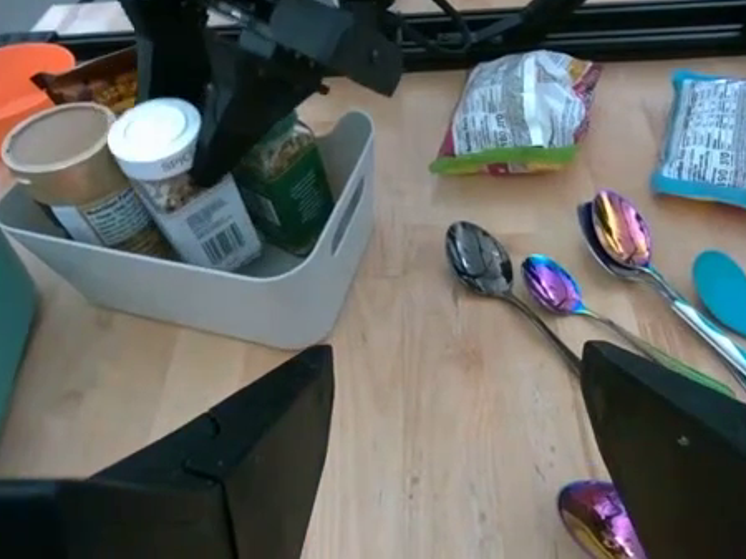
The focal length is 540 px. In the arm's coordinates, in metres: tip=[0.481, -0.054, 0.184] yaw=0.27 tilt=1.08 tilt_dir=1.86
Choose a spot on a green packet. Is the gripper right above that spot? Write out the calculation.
Green packet: at (285, 179)
Going straight down, the gripper lands: below the image
Error right in the image ≈ -0.085 m
Error up in the image ≈ 0.188 m
Image right, in the arm's axes = (cos(yaw), sin(yaw)) = (cos(0.27), sin(0.27)) = (0.964, 0.267)
Image up, in the arm's axes = (-sin(yaw), cos(yaw)) = (-0.267, 0.964)
Move = error right × image right + error up × image up = -0.085 × (0.964, 0.267) + 0.188 × (-0.267, 0.964) = (-0.132, 0.159) m
Goal = tip + move = (0.481, -0.054) + (-0.132, 0.159) = (0.349, 0.105) m
Distance to move = √((-0.132)² + 0.159²) = 0.207 m
Lined up (within 0.02 m)? 0.207 ≥ 0.02, so no
